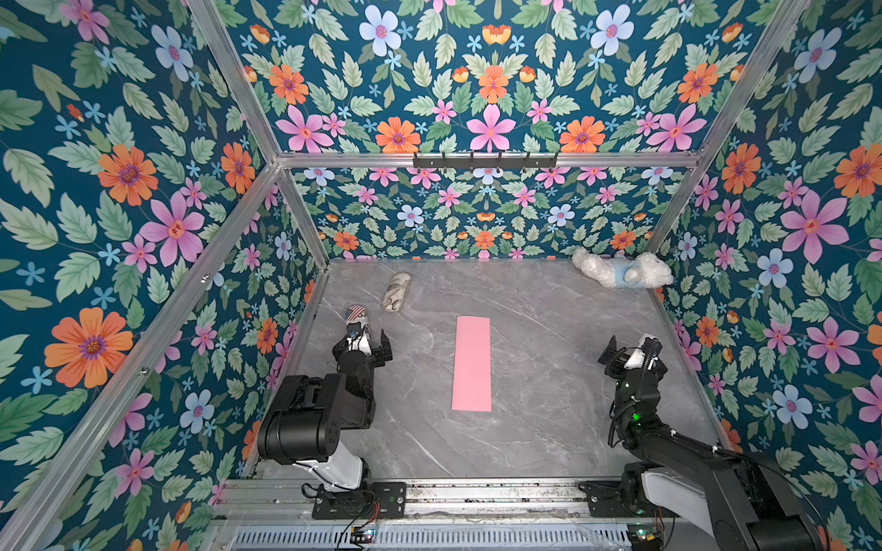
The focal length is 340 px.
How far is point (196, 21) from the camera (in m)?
0.695
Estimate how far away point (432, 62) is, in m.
0.774
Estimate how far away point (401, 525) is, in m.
0.723
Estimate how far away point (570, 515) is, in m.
0.736
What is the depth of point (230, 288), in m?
0.818
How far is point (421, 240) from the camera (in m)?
1.193
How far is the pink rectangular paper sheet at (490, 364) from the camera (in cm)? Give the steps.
Edges: (490, 317), (491, 412)
Physical size ≈ 29.0 cm
Size in pixels = √((491 − 490)² + (412 − 317)²) = 95 px
Depth = focal length × physical size / size in pixels = 340 × 29.0 / 95 = 103.8 cm
